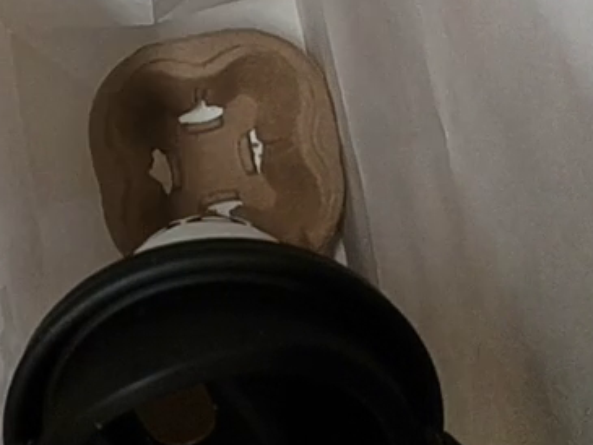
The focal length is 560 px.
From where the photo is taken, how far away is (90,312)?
0.297 feet

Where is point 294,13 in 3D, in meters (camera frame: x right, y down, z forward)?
(0.001, -0.108, 0.277)

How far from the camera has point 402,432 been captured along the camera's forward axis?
0.091m

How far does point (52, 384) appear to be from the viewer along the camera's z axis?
0.292 feet

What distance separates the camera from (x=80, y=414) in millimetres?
76

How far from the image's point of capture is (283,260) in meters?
0.094

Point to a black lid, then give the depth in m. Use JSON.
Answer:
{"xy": [226, 375], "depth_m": 0.079}

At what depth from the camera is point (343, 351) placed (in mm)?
86

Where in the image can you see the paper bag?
(493,111)

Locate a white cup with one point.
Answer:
(200, 229)

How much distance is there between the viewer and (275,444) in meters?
0.101

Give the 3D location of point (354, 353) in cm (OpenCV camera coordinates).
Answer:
(1.0, 2.1, 8.8)

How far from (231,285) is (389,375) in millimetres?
31

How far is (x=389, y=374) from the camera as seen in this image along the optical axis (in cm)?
9.1

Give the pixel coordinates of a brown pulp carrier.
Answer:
(216, 117)

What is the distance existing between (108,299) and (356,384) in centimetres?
4.4
